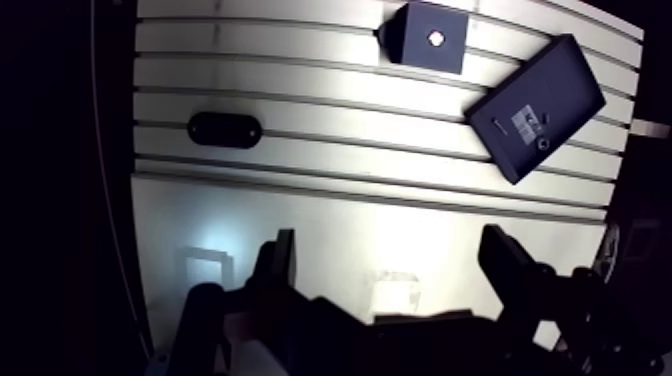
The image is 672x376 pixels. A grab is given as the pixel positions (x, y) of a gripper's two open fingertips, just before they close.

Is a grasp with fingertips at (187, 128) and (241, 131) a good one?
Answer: No

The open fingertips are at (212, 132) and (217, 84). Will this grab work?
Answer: No

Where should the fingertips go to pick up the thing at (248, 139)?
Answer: [[217, 155], [221, 102]]

